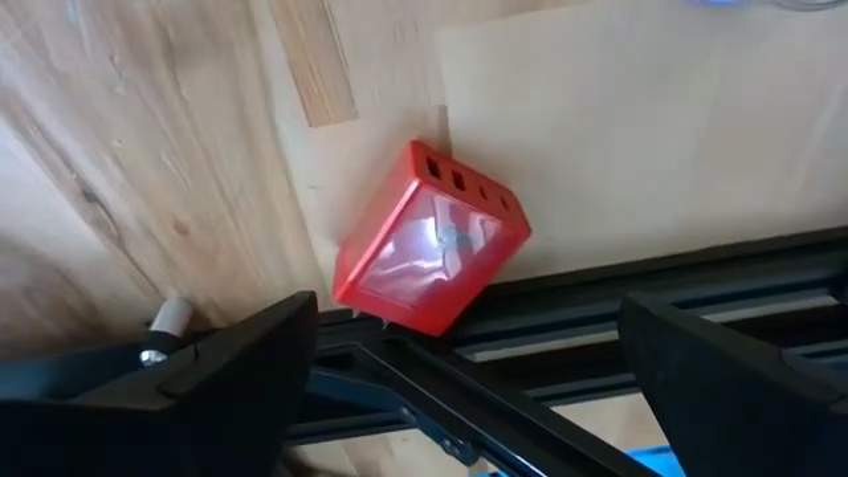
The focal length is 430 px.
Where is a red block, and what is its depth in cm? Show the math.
Position in the image: (431, 239)
Edge pixels: (383, 317), (479, 173)
Apparent span = sqrt((479 - 383)^2 + (317 - 173)^2) = 173 px
Actual span: about 5.9 cm
Distance = focal length * actual span / apparent span = 430 * 5.9 / 173 = 14.7 cm
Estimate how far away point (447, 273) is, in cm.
14.3
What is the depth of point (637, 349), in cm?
9.6
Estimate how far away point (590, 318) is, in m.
0.18
